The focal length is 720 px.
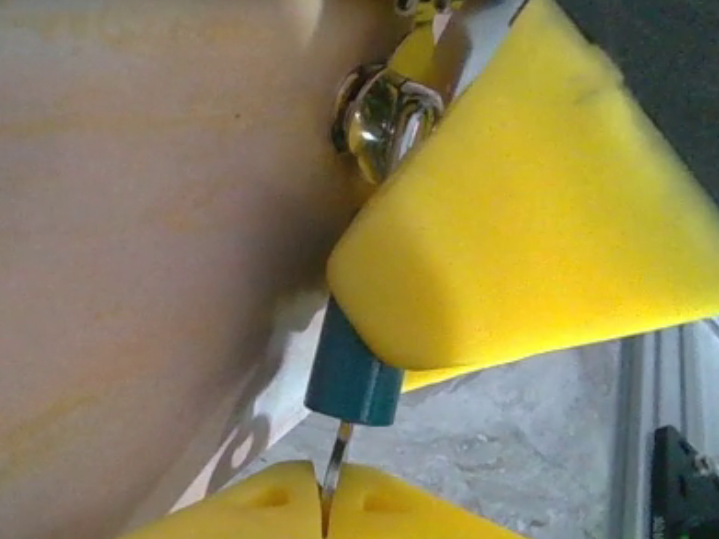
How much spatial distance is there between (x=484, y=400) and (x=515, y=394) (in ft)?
0.094

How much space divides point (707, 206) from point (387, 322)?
32 millimetres

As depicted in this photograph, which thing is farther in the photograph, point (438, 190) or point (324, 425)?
point (324, 425)

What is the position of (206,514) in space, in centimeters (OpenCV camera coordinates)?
(-1.6, 2.6, 7.6)

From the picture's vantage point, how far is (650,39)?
6.4 centimetres

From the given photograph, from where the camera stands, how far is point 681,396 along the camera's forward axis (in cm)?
53.2

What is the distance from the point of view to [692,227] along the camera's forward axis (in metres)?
0.065

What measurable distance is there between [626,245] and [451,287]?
0.66 inches

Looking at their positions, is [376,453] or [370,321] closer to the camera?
[370,321]

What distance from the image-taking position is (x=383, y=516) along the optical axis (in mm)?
78

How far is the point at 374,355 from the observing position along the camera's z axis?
8.1 cm

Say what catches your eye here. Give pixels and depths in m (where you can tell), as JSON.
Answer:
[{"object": "shiny staple", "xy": [379, 116]}, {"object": "padlock", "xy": [355, 379], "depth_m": 0.081}, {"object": "key", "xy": [331, 462], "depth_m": 0.090}]

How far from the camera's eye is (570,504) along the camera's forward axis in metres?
0.369

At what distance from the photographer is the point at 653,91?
0.064 metres

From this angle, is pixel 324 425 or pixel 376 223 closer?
pixel 376 223

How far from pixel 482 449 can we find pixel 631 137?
295 mm

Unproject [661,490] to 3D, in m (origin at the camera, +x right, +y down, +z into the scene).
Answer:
(0.173, 0.126, 0.429)

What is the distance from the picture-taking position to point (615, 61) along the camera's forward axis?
0.214 feet
